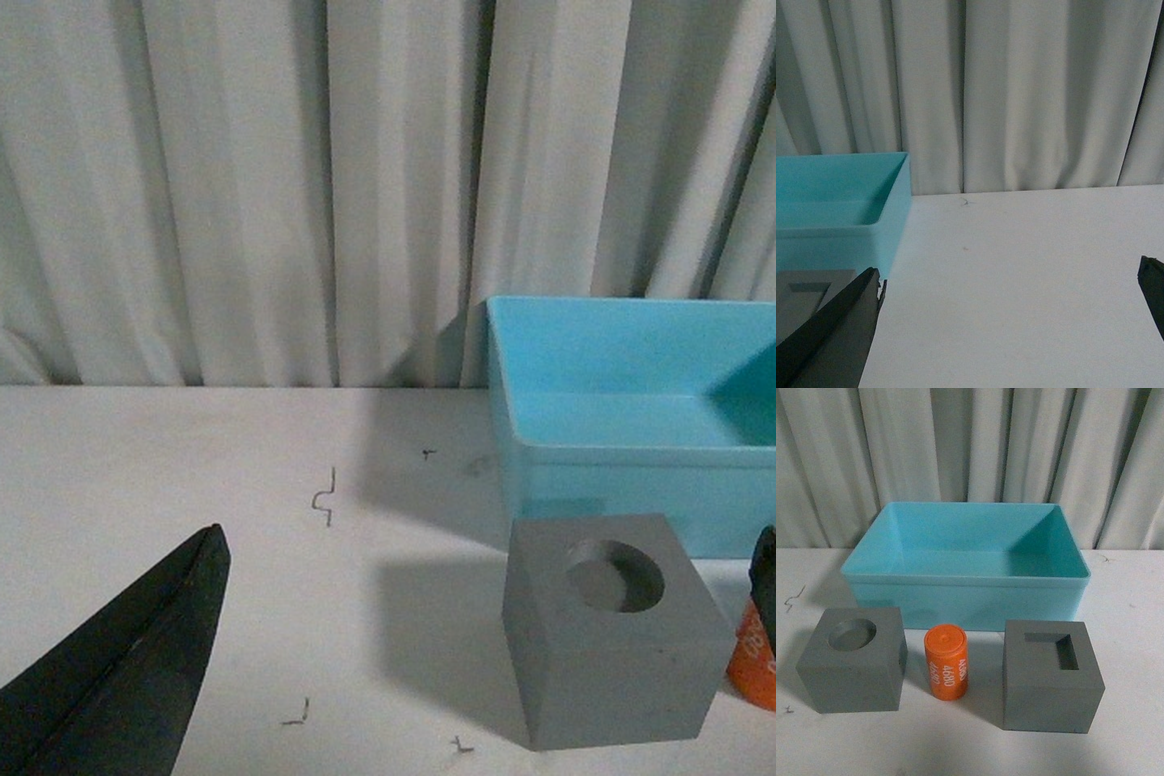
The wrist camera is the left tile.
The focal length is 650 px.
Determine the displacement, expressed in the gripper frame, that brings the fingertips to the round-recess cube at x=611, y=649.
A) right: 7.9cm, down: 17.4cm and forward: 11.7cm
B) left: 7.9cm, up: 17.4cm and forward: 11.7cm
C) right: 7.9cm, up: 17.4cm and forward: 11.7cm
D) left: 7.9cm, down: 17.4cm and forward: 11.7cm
A
